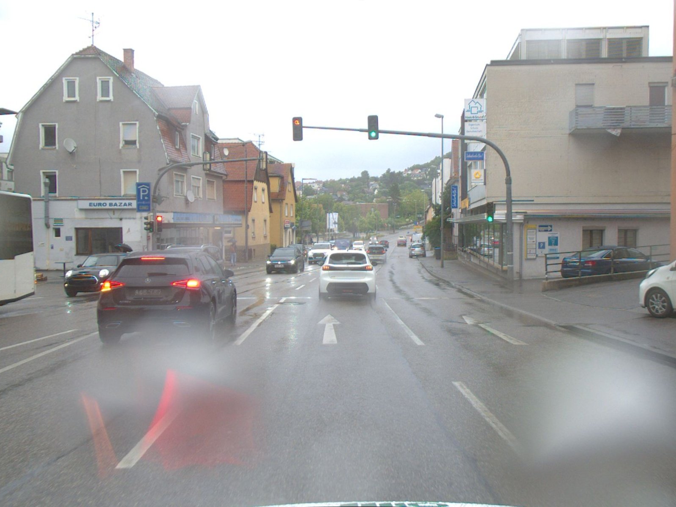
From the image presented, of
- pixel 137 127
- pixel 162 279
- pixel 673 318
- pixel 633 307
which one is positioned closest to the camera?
pixel 162 279

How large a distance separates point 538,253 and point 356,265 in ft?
42.7

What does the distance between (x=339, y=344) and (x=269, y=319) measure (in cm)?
392

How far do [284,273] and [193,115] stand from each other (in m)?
14.6

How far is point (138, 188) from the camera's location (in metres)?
36.2

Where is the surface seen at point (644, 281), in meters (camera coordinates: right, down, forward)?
(6.29, 0.55, 13.84)

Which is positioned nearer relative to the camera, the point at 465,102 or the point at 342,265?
the point at 342,265

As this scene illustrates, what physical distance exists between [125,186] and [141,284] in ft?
116

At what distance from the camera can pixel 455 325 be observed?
523 inches

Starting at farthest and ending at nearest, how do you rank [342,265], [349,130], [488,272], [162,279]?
1. [488,272]
2. [349,130]
3. [342,265]
4. [162,279]

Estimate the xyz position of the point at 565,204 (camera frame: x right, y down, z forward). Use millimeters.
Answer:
(12076, -2456, 35784)

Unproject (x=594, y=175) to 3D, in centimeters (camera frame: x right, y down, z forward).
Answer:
(1350, -389, 3548)

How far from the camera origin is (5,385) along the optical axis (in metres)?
7.83

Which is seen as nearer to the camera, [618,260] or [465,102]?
[618,260]

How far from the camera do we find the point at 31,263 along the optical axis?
17481 millimetres

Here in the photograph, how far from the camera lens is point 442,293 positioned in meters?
22.7

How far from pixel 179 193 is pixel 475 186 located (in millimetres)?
19630

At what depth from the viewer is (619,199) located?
35.4 m

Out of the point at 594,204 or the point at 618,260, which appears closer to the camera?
the point at 618,260

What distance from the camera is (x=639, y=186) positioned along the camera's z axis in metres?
35.2

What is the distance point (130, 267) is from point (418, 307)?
9064mm

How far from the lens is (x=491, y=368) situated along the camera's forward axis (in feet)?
28.6

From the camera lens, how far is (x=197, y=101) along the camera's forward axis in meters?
49.0
